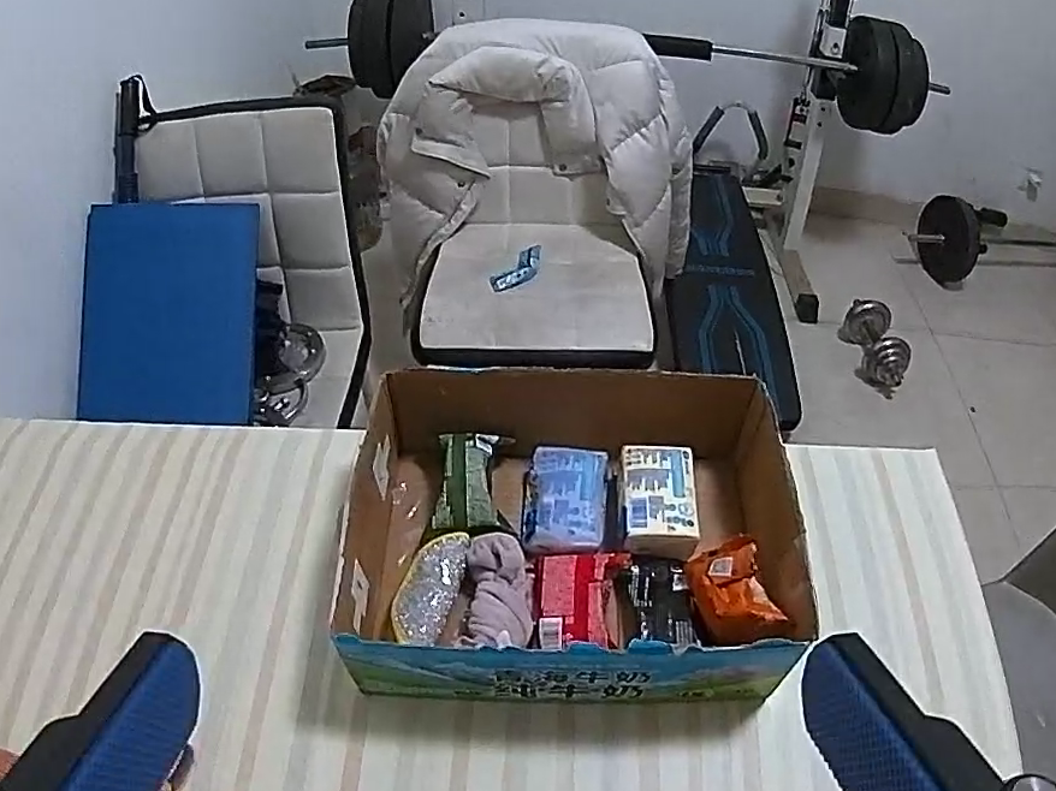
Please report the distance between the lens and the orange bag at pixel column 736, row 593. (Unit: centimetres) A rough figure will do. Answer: 48
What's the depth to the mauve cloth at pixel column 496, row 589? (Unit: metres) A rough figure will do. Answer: 0.53
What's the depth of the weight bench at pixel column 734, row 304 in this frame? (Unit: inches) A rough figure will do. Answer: 63
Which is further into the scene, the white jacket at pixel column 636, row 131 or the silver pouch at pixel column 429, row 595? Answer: white jacket
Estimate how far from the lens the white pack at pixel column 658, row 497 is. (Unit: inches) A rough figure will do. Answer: 22
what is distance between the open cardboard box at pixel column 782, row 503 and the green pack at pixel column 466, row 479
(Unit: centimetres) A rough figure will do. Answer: 24
